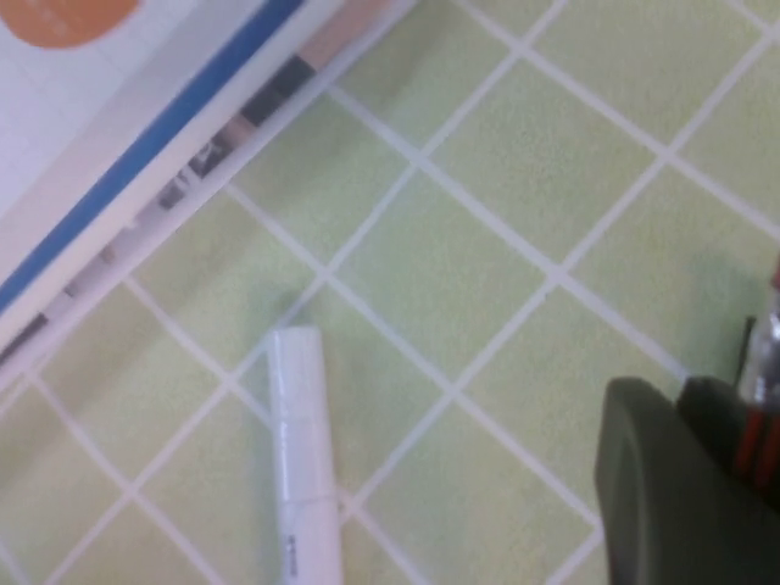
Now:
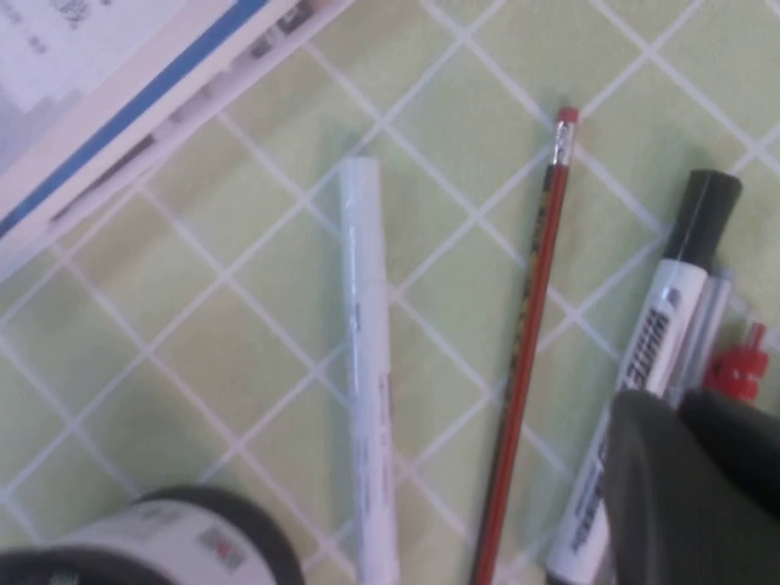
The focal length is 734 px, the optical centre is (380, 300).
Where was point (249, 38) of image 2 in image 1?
[152, 187]
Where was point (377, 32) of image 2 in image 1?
[310, 164]
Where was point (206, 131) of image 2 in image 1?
[110, 302]
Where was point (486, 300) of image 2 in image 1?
[477, 509]
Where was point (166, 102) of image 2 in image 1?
[53, 274]
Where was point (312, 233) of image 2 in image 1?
[240, 425]
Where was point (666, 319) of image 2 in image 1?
hidden
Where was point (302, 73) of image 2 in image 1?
[223, 222]
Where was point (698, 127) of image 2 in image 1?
[750, 250]
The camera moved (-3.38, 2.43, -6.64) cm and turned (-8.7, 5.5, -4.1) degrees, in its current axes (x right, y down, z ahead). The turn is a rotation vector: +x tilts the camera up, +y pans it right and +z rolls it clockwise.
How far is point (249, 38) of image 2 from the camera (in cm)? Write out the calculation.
Same point in image 1: (152, 187)
Lens distortion: small
With the camera's turn undone = (152, 187) rotated by (8.7, -5.5, 4.1) degrees = (75, 43)
Disparity in x = 75 − 249 = -174 px
Pixels from centre = 75 − 380 = -305 px
Depth = (focal length × move right − pixels from centre × move ahead) / disparity = (734 × (-3.38) − (-305) × (-6.64)) / (-174) = (-2480.92 − 2025.2) / (-174) = -4506.12 / (-174) = 25.9 cm
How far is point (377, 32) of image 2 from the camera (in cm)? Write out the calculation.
Same point in image 1: (310, 164)
Lens distortion: small
With the camera's turn undone = (310, 164) rotated by (8.7, -5.5, 4.1) degrees = (248, 34)
Disparity in x = 248 − 377 = -129 px
Pixels from centre = 248 − 380 = -132 px
Depth = (focal length × move right − pixels from centre × move ahead) / disparity = (734 × (-3.38) − (-132) × (-6.64)) / (-129) = (-2480.92 − 876.48) / (-129) = -3357.4 / (-129) = 26.0 cm
